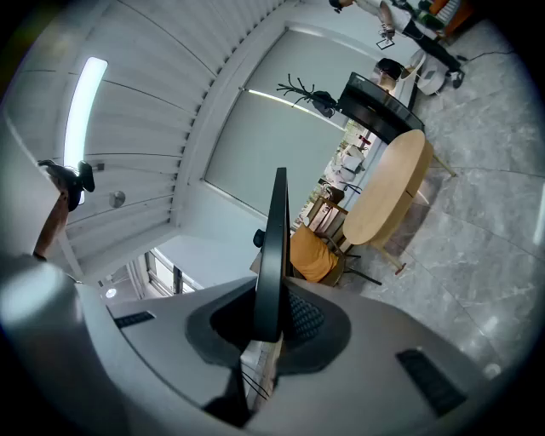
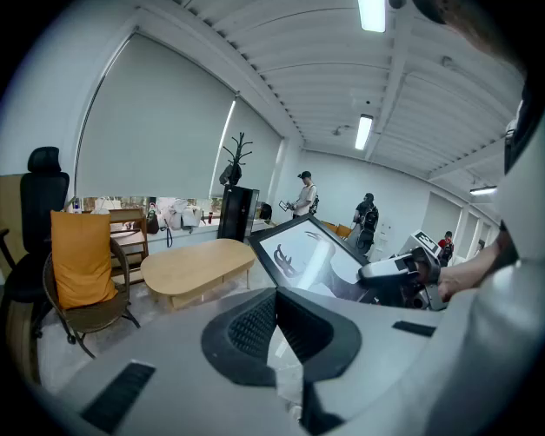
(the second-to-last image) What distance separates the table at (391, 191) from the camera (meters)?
~0.65m
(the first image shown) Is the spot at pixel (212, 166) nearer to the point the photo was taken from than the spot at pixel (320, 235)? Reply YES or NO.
NO
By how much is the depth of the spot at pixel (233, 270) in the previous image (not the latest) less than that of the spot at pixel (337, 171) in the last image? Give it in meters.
1.15m
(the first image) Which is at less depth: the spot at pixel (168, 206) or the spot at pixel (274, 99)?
the spot at pixel (274, 99)
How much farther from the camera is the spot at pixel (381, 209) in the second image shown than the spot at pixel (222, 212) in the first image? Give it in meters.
0.91m
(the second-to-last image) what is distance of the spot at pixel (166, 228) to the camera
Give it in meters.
~2.08m
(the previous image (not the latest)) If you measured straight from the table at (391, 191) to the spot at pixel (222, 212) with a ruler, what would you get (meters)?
~2.09m
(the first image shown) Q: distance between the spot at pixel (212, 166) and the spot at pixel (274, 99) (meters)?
~1.49m
